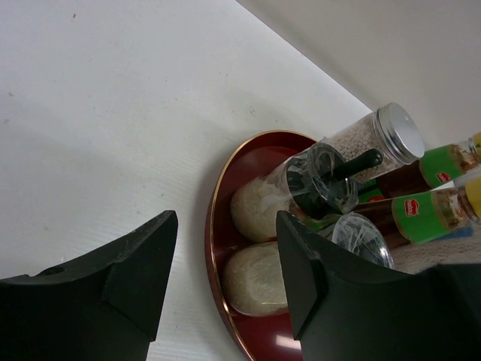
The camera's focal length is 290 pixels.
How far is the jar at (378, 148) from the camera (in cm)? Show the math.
True size ≈ 5.5 cm
Edge pixels: (361, 119), (390, 170)
Apparent size = √((390 − 361)² + (170 − 119)²) = 59 px
Distance from the camera = focal length × true size / apparent size = 290 × 5.5 / 59 = 27.0 cm
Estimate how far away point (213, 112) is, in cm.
34.6
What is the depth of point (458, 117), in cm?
64.3
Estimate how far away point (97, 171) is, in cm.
24.3
